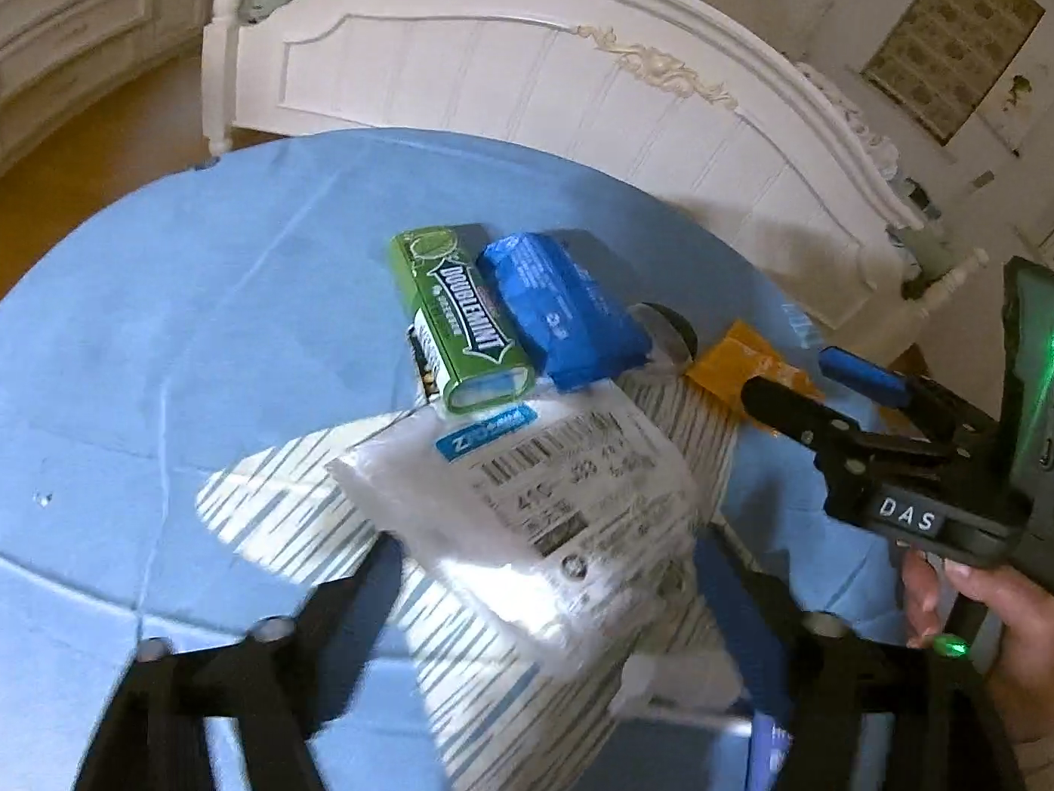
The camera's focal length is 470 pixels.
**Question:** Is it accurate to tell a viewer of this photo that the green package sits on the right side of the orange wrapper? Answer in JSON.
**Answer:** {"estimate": "no"}

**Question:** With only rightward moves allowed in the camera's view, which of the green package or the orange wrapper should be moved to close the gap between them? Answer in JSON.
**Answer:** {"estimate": "the green package"}

